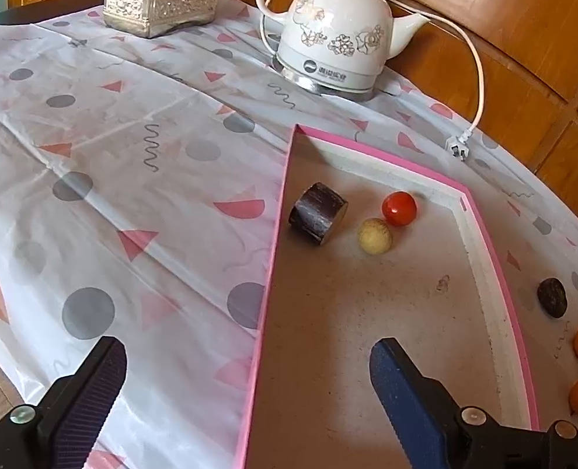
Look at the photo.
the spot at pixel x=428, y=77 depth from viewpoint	50.0 centimetres
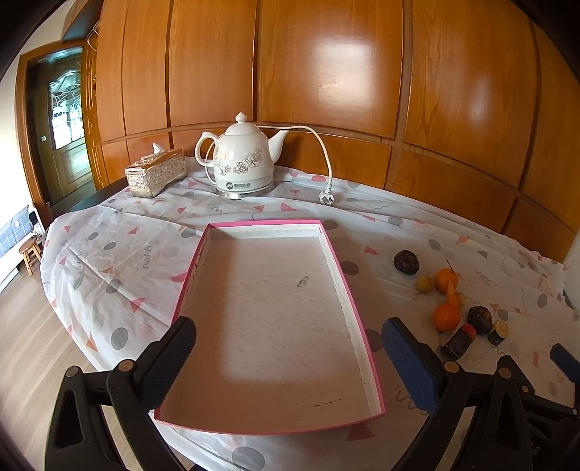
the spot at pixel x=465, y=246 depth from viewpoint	35.5 centimetres
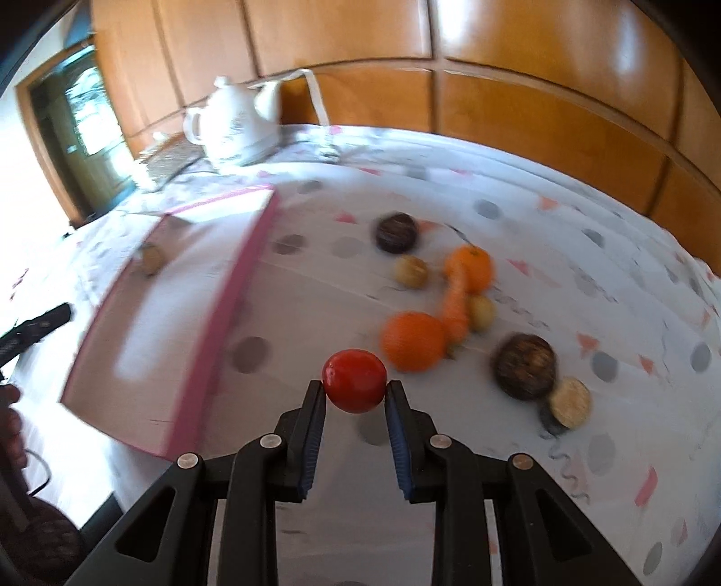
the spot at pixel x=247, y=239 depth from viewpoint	22.5 centimetres
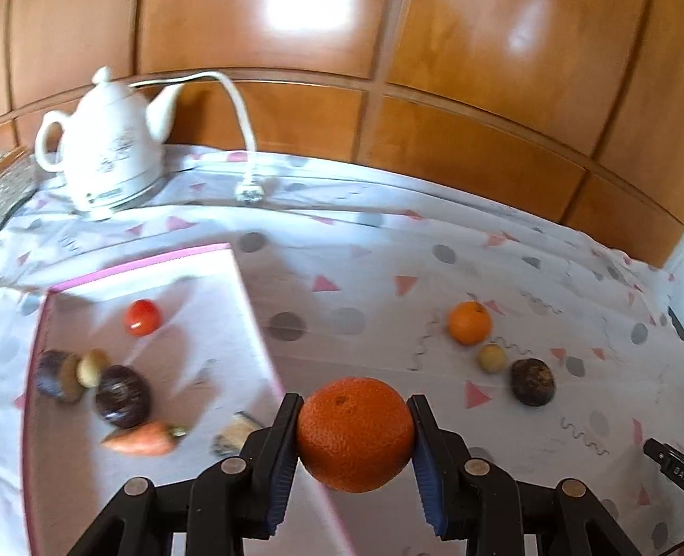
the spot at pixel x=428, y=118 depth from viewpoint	42.5 centimetres
